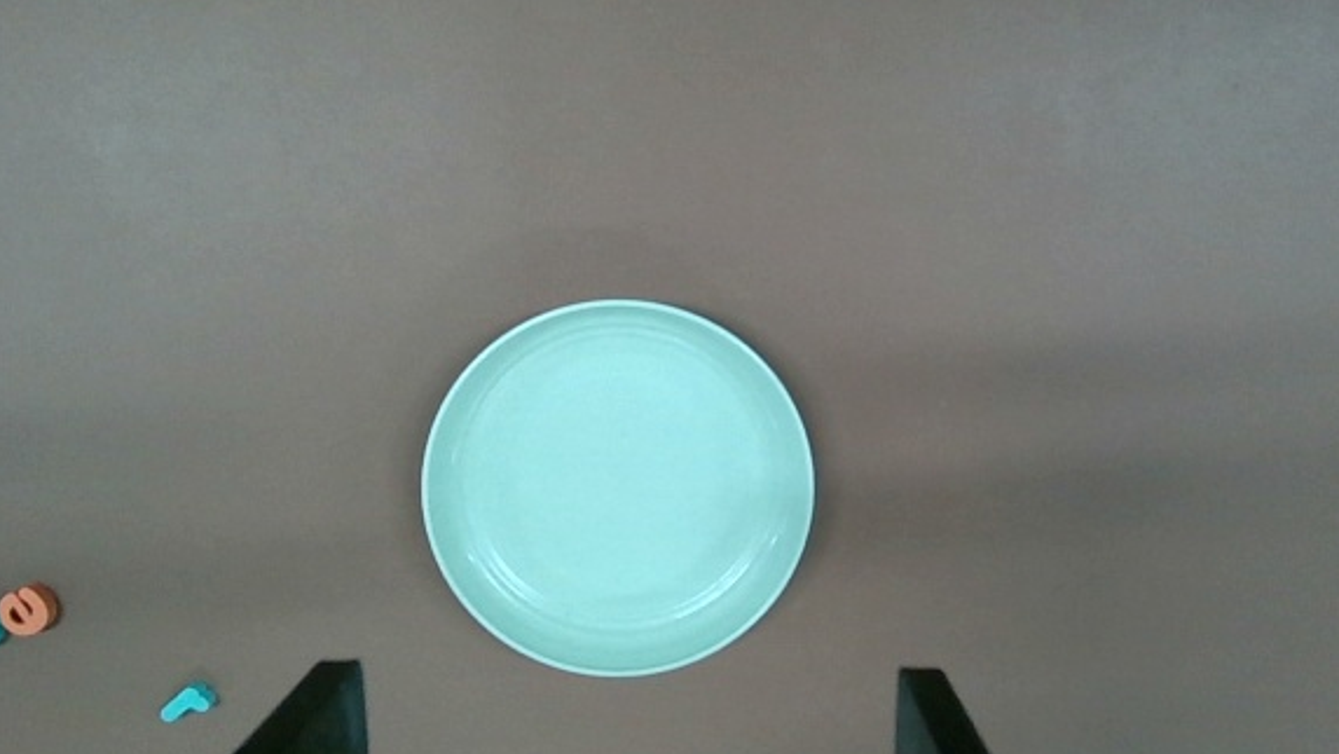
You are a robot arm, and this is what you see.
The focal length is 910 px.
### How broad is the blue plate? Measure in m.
0.197 metres

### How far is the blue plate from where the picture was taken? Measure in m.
0.478 metres

